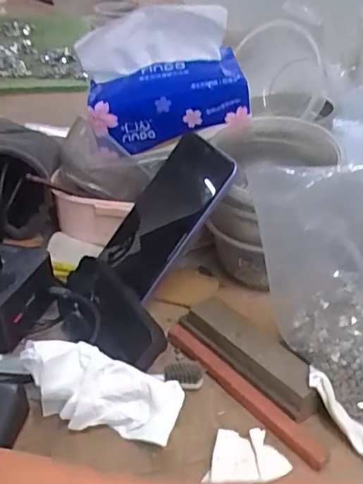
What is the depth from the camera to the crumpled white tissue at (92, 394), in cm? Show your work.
Edge pixels: (19, 357), (175, 422)
True span across the view ≈ 10.6 cm
Apparent span = sqrt((175 - 19)^2 + (422 - 357)^2) = 169 px
Focal length ≈ 530 px
Distance = focal length * true span / apparent span = 530 * 10.6 / 169 = 33.2 cm
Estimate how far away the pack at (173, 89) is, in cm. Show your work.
Edge pixels: (87, 111), (240, 66)
True span across the view ≈ 14.0 cm
Apparent span = sqrt((240 - 87)^2 + (111 - 66)^2) = 159 px
Distance = focal length * true span / apparent span = 530 * 14.0 / 159 = 46.7 cm
